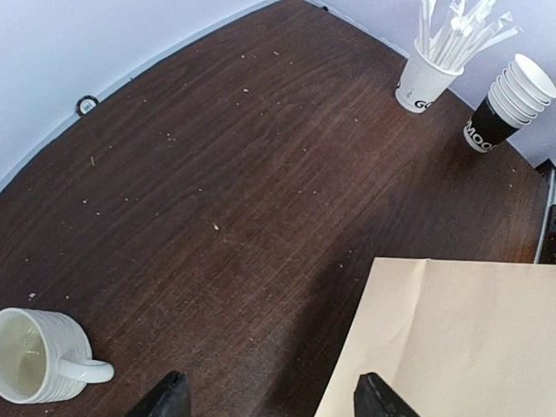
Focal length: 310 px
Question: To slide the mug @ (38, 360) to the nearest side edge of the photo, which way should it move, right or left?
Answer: Left.

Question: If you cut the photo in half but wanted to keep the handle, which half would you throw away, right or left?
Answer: Right.

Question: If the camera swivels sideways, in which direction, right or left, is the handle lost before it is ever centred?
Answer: Right.

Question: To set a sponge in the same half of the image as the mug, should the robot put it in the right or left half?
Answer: Left.

